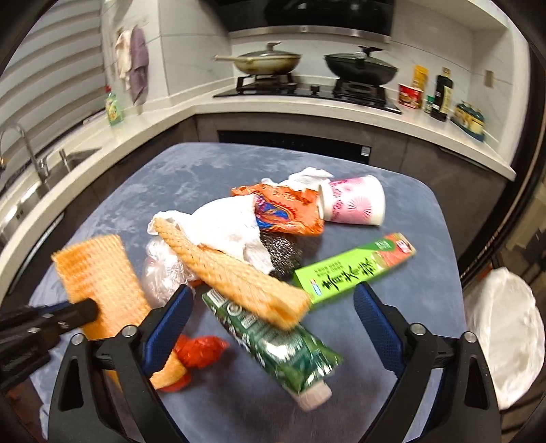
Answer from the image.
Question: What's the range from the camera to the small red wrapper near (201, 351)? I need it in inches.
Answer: 5 inches

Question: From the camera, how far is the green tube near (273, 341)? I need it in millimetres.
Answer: 141 millimetres

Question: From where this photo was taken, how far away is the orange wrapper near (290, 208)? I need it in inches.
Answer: 9 inches

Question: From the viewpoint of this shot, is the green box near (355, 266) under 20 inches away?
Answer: yes

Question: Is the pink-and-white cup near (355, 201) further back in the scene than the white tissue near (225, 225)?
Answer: yes

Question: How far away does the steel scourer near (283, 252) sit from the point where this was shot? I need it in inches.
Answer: 8 inches

